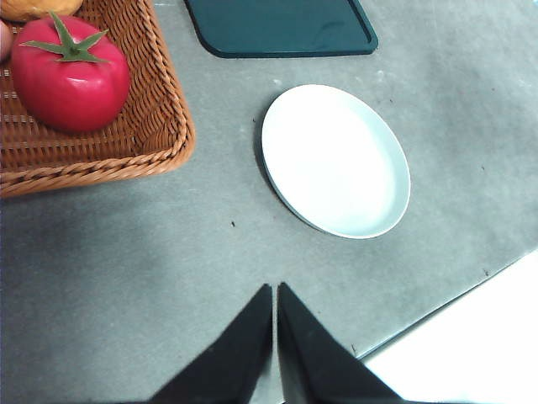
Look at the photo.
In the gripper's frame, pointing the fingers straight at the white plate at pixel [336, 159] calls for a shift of 6.9 cm to the right and 3.5 cm down.
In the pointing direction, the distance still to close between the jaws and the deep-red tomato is 16.5 cm.
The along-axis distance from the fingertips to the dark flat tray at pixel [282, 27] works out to 42.2 cm.
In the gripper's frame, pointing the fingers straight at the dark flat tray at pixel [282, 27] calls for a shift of 0.7 cm to the right and 10.8 cm up.
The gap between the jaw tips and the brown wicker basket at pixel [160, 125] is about 22.8 cm.
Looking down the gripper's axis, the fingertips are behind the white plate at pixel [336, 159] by 31.8 cm.
